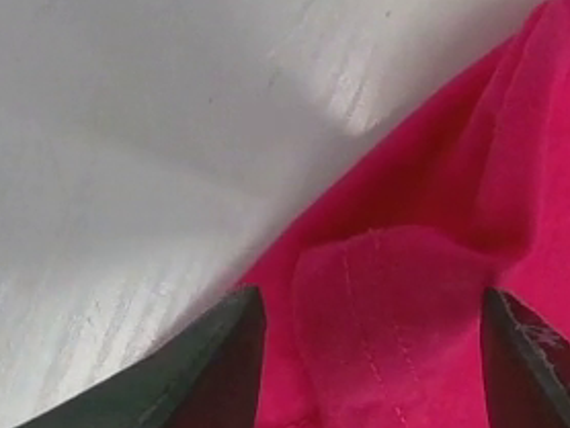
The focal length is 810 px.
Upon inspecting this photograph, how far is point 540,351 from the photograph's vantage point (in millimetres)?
106

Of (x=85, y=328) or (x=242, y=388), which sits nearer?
(x=242, y=388)

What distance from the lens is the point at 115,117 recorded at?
0.503 ft

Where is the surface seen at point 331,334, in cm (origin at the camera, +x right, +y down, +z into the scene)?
(0.9, 2.4, 15.7)

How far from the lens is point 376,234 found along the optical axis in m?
0.15

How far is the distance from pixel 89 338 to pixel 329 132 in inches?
2.50

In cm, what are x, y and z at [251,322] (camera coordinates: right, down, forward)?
(-0.5, 1.8, 13.8)

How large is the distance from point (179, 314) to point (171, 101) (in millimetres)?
44

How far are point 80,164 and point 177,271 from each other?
2.9 cm

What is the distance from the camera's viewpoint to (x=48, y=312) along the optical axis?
16.3 cm

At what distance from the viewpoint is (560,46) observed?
0.521 feet

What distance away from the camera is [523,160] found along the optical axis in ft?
0.50

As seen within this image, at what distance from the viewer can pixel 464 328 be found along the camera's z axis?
0.15 metres

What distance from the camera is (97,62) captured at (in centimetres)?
15.0

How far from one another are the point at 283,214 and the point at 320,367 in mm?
32

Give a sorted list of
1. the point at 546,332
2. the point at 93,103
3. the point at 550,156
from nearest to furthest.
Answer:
the point at 546,332 < the point at 93,103 < the point at 550,156

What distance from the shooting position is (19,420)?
16.9 centimetres

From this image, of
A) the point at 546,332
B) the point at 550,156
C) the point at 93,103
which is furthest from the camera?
the point at 550,156

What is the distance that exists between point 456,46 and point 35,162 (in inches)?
3.36

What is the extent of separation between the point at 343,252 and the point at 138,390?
65 mm

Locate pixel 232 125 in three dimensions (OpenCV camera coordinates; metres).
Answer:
(-0.010, -0.017, 0.159)

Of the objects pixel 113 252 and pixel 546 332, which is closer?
pixel 546 332

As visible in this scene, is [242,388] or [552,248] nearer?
[242,388]
